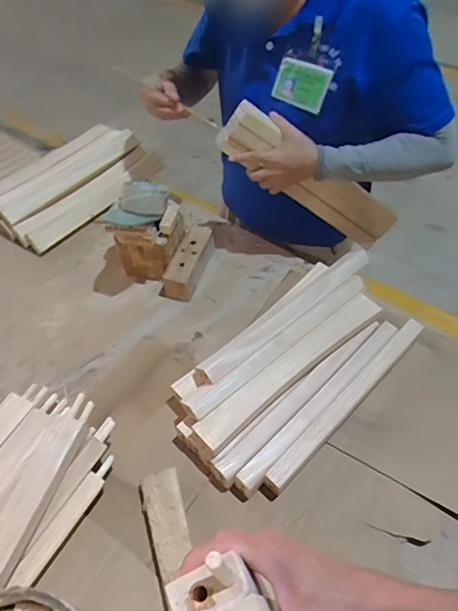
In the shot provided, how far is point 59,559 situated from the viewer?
2.007ft

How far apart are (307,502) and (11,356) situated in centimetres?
55.5

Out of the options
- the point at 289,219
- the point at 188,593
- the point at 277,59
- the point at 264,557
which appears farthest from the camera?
the point at 289,219

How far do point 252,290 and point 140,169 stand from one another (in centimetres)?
42.9

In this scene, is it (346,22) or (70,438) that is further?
(346,22)

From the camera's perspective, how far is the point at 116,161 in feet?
3.484

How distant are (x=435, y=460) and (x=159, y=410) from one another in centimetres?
42.9

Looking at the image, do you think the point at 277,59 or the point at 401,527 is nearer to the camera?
the point at 401,527

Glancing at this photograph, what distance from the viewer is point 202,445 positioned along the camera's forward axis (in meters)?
0.672

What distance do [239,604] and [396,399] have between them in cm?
52.3

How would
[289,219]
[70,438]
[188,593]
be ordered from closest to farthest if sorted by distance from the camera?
1. [188,593]
2. [70,438]
3. [289,219]

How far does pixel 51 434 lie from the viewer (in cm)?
63.9

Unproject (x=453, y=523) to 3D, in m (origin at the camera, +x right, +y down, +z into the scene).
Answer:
(0.310, 0.300, 0.642)

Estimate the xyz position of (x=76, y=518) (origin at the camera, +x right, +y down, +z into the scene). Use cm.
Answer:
(-20.7, 28.7, 62.9)

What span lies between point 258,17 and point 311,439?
0.650 m

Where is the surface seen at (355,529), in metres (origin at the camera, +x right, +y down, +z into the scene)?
(0.175, 0.308, 0.640)

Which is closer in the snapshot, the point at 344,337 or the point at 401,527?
the point at 401,527

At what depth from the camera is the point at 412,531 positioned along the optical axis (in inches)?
24.95

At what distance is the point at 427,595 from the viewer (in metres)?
0.352

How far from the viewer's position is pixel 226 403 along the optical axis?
68.6cm

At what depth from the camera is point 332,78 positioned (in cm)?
71.5

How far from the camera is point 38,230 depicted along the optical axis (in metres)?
0.931

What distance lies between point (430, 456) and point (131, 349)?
0.514 meters
